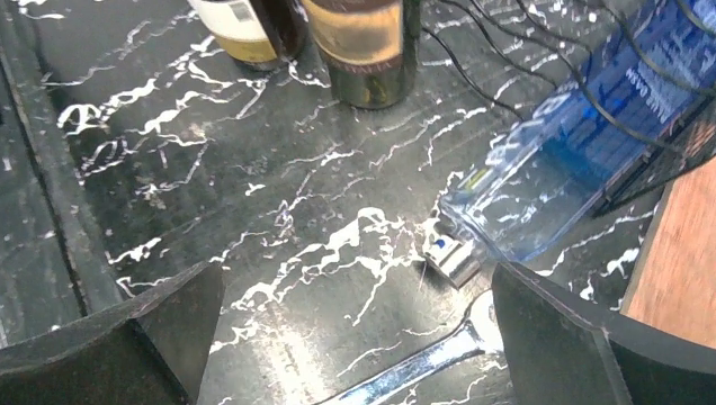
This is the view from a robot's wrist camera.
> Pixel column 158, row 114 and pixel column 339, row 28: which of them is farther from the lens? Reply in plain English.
The farther one is pixel column 158, row 114.
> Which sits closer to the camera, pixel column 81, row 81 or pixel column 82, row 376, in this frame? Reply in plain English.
Pixel column 82, row 376 is the nearer one.
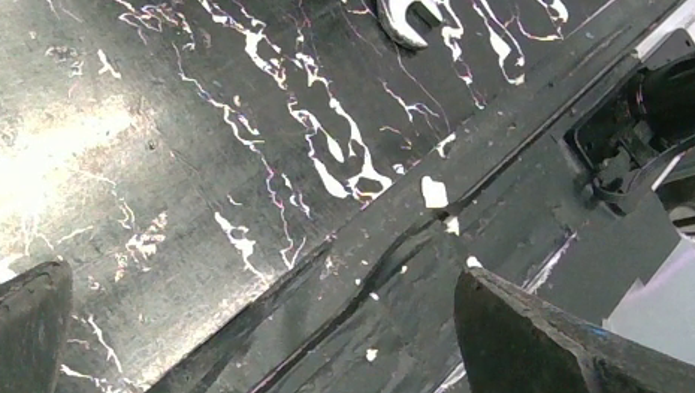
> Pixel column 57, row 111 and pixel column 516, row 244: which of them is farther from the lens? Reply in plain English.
The farther one is pixel column 516, row 244.
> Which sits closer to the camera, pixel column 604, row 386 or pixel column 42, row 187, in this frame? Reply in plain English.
Pixel column 604, row 386 is the nearer one.
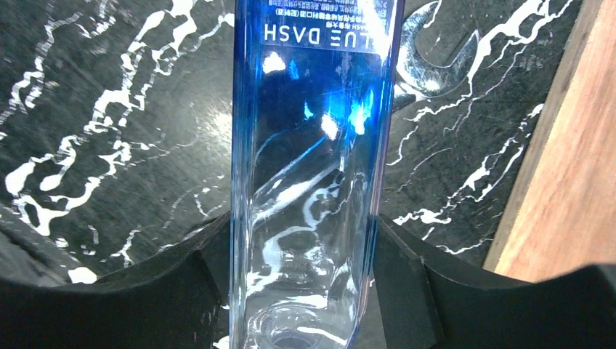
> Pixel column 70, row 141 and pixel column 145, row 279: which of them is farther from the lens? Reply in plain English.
The farther one is pixel column 70, row 141.
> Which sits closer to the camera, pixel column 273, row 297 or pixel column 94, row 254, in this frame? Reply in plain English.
Pixel column 273, row 297 is the nearer one.
